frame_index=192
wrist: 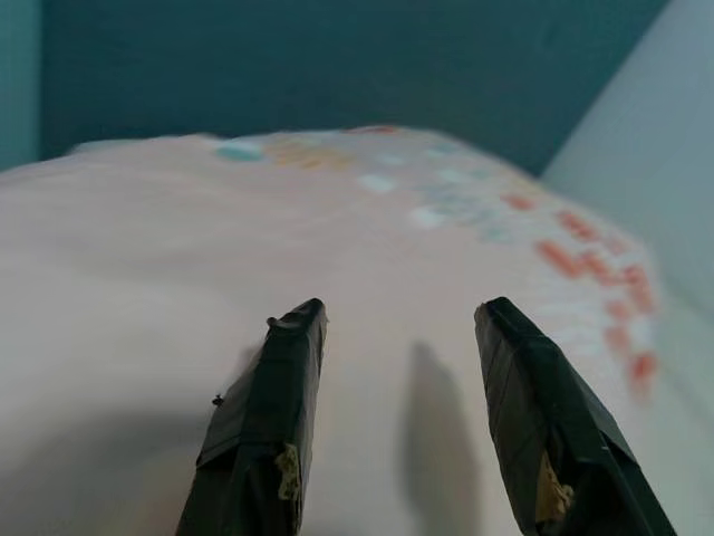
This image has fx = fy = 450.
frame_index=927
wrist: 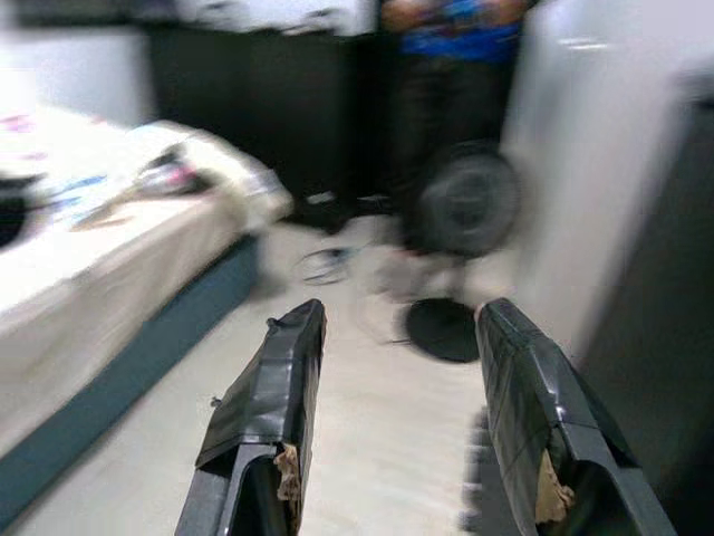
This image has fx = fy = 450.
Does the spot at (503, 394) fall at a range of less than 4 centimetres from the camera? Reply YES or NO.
NO
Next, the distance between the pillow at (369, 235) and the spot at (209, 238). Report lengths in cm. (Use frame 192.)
7.5 centimetres
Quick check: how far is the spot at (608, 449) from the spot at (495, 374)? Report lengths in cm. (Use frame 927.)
2.9 centimetres
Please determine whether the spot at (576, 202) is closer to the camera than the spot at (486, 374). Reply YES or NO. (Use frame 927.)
NO
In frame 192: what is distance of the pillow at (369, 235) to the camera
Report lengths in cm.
21.3 centimetres
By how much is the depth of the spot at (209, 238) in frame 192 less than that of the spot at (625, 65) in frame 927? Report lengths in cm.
62.6 centimetres
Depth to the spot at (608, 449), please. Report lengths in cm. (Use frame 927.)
6.4 centimetres
